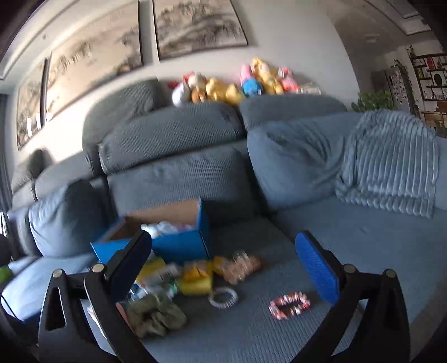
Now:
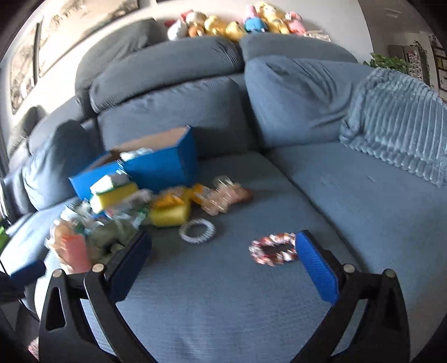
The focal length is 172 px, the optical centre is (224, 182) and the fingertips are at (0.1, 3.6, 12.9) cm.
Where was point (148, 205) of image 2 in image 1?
[177, 279]
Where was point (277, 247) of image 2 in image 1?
[289, 305]
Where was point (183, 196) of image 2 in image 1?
[207, 269]
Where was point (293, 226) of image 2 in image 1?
[300, 286]
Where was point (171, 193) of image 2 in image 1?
[196, 267]
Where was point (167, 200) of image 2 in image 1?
[193, 273]
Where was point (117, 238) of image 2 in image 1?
[155, 307]
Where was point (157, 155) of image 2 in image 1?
[181, 236]
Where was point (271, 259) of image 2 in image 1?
[286, 314]
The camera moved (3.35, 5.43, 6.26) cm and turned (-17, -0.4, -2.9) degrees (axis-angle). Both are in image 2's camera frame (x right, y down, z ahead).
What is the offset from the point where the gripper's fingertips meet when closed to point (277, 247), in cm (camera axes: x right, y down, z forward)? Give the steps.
Same point in image 1: (289, 305)
Lens distortion: too large to triangulate
Depth by eye: about 20.8 cm
Right of the camera: about 7.0 cm
Down from the camera: about 8.7 cm
From the fingertips = (right, down, depth) - fingertips = (7.0, 8.7, 20.8) - (0.1, 3.6, 12.9) = (6.9, 5.1, 7.9) cm
If I closed now, would that point be between the fingertips? no
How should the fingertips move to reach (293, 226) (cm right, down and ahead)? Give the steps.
Same point in image 1: (300, 286)
Lens distortion: too large to triangulate
Depth by eye: about 25.0 cm
Right of the camera: about 10.9 cm
Down from the camera: about 7.1 cm
From the fingertips = (right, down, depth) - fingertips = (10.9, 7.1, 25.0) - (0.1, 3.6, 12.9) = (10.8, 3.5, 12.1) cm
If I closed now, would that point be between the fingertips? no
